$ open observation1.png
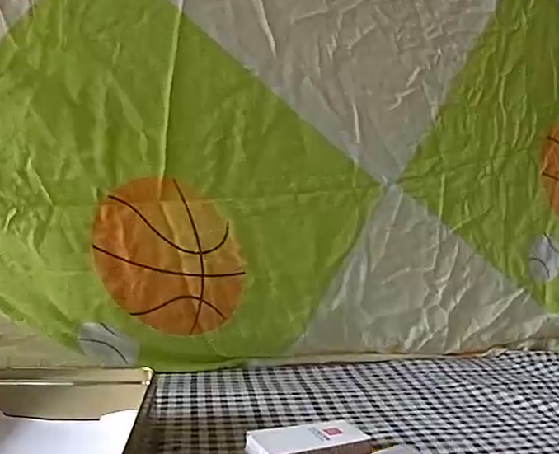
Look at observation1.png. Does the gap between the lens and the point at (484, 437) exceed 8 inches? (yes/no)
Yes.
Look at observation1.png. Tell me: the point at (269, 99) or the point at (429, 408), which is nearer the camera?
The point at (429, 408).
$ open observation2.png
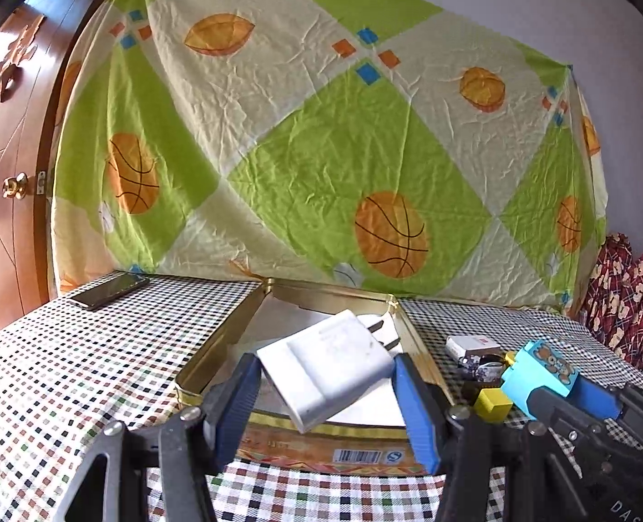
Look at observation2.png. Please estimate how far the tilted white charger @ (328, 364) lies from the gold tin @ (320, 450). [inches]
3.2 inches.
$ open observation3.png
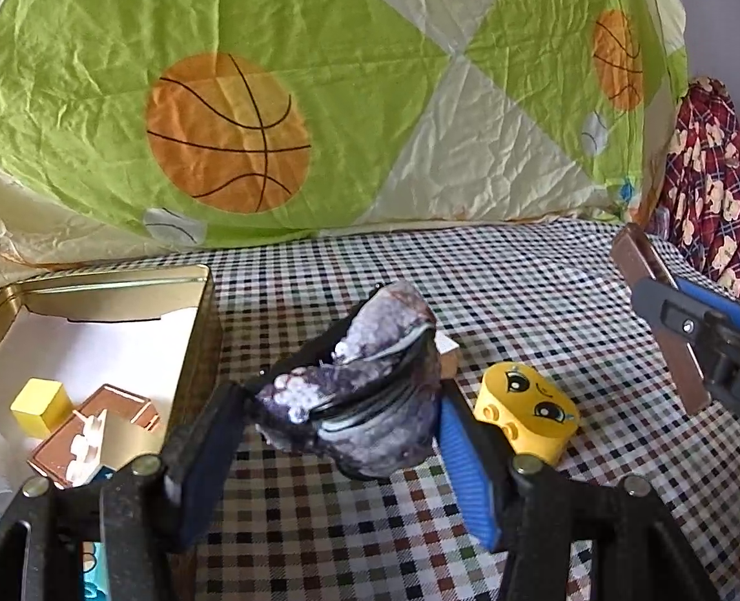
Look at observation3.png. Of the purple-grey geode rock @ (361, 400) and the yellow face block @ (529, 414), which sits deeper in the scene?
The yellow face block.
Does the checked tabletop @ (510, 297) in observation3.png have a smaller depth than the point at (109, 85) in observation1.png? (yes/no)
Yes.
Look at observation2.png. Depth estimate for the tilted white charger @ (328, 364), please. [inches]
4.1 inches.
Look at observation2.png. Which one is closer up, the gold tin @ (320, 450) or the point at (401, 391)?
The point at (401, 391).
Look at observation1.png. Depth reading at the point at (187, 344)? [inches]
19.9 inches.
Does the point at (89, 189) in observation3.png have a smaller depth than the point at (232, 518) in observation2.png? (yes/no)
No.
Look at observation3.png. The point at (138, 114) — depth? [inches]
10.9 inches.
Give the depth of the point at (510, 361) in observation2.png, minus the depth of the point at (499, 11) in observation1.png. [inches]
-13.2 inches.
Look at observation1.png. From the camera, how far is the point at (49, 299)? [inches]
18.4 inches.
